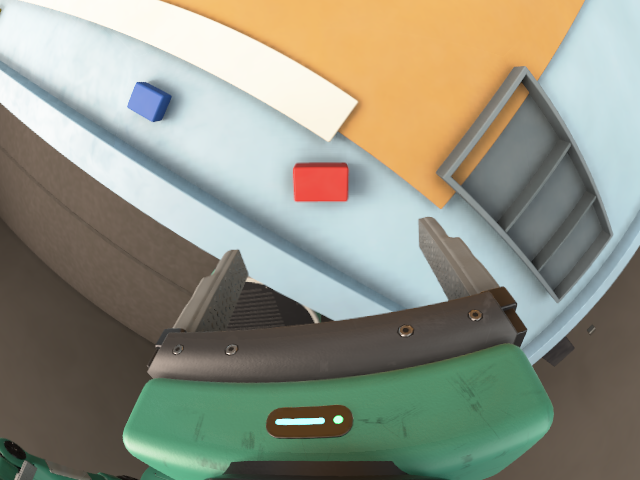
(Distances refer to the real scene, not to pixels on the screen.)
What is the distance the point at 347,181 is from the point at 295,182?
0.056m

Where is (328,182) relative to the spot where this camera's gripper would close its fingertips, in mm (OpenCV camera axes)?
(4, -67, 122)

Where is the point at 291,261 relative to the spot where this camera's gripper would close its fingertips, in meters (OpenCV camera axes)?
(-0.040, 0.022, 0.167)

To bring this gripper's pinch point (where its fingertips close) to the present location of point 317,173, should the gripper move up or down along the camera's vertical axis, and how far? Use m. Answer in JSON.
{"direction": "up", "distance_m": 0.075}

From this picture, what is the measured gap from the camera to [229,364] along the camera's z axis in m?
0.068

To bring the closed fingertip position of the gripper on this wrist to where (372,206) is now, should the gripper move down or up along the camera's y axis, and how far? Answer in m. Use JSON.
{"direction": "up", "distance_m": 0.046}

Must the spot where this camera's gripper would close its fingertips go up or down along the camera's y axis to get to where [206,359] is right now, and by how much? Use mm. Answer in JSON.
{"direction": "down", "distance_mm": 31}

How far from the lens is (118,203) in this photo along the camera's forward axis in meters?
1.130

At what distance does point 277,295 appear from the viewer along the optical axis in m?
1.013

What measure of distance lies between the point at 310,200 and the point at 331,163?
4.8 centimetres

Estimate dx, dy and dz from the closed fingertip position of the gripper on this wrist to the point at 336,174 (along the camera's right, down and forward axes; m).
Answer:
(0.012, -0.074, 0.118)

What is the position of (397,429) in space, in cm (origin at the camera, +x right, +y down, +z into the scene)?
(1.5, 3.8, 4.3)

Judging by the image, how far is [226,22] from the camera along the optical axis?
8.49 inches

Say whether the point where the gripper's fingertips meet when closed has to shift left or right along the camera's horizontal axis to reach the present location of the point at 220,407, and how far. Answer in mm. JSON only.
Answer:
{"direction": "left", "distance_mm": 30}

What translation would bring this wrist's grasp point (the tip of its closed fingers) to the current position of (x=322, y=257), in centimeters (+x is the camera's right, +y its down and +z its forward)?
(-0.2, 1.9, 20.0)

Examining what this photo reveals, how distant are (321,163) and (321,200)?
4.2 cm

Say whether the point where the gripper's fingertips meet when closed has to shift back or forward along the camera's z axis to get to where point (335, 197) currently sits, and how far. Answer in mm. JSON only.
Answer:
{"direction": "forward", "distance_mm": 130}

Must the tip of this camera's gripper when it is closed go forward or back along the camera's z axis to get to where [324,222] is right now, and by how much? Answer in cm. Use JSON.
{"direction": "forward", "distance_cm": 17.5}

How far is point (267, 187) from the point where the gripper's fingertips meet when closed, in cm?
18.3

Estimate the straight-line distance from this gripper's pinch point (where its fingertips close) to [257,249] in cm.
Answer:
18.0
